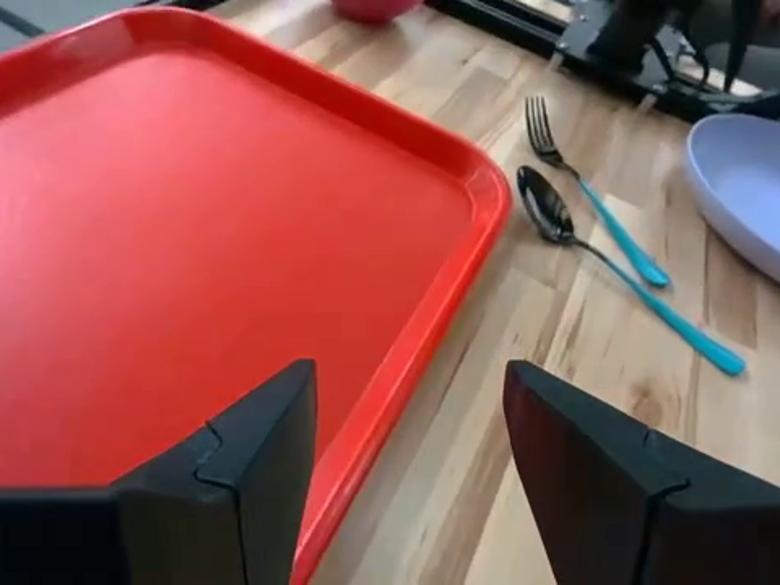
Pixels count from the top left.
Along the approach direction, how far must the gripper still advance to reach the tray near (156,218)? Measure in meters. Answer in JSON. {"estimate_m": 0.223}
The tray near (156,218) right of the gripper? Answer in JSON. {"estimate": false}
